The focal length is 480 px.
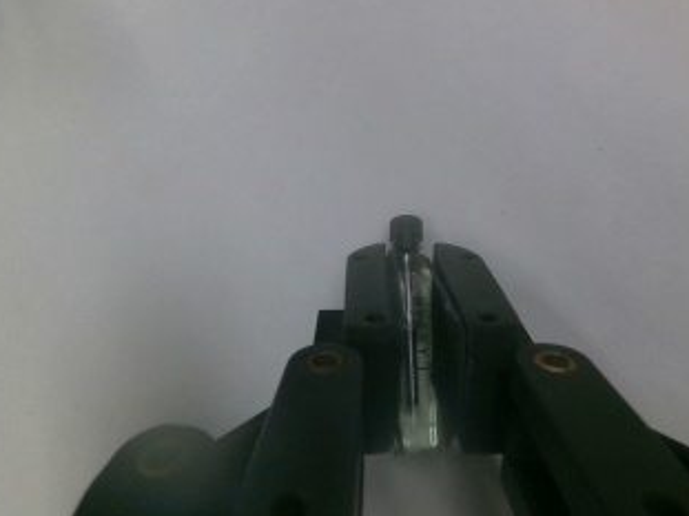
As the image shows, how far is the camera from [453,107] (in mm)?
134

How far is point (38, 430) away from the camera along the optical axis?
0.113m

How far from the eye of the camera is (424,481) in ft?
0.299

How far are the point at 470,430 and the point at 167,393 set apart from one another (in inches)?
2.80

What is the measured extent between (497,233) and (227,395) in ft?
0.242

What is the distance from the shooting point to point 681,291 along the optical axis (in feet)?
0.340

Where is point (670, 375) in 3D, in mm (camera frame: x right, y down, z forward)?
(68, 25, 97)

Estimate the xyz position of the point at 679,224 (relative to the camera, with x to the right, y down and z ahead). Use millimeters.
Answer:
(79, -8, 110)

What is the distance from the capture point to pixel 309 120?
0.139m

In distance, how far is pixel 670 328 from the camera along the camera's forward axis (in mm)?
101

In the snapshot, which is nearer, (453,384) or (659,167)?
(453,384)

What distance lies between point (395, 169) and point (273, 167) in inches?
1.32

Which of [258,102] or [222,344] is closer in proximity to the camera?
[222,344]

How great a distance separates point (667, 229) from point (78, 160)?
16.1cm

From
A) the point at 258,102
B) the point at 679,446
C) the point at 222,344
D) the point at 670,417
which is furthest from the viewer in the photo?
the point at 258,102

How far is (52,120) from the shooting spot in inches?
6.06

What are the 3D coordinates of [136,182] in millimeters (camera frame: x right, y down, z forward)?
(-59, -21, 139)

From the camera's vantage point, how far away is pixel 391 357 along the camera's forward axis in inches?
2.97

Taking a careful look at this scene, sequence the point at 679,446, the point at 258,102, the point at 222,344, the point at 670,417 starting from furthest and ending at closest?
the point at 258,102 → the point at 222,344 → the point at 670,417 → the point at 679,446

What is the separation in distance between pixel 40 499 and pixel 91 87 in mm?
119

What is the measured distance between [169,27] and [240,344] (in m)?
0.115

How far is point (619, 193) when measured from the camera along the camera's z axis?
0.379ft

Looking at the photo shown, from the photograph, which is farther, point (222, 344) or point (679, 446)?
point (222, 344)
